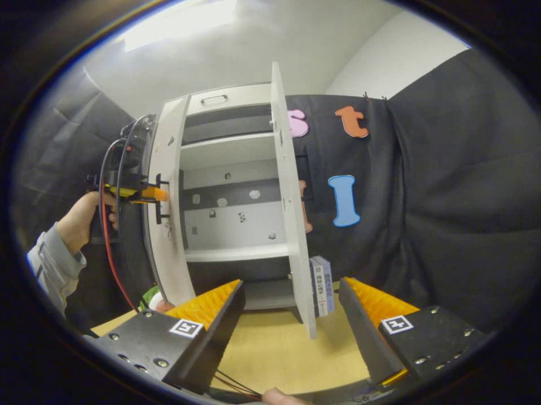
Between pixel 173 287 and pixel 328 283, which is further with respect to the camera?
pixel 328 283

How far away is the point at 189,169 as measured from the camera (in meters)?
0.864

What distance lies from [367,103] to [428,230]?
1060 mm

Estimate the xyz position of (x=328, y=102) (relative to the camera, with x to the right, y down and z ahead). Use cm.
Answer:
(37.6, -78.6, 101.4)

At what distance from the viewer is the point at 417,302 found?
2.300 feet

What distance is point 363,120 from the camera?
96.5 cm

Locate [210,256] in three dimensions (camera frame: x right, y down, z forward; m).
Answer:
(-0.207, 0.203, 0.562)

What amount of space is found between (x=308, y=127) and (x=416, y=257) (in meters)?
1.158

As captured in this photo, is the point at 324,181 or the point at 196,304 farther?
the point at 324,181

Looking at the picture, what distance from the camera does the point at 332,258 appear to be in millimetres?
942

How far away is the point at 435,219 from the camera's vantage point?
0.663 metres

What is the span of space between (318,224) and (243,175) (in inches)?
19.51

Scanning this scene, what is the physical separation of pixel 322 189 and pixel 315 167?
0.147 m

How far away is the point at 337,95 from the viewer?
101.7 cm

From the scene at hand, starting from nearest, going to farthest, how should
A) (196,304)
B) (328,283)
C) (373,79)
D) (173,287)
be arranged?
(196,304) → (173,287) → (328,283) → (373,79)

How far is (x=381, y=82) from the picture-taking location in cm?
96.7

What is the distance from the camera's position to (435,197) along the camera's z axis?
65.8 cm
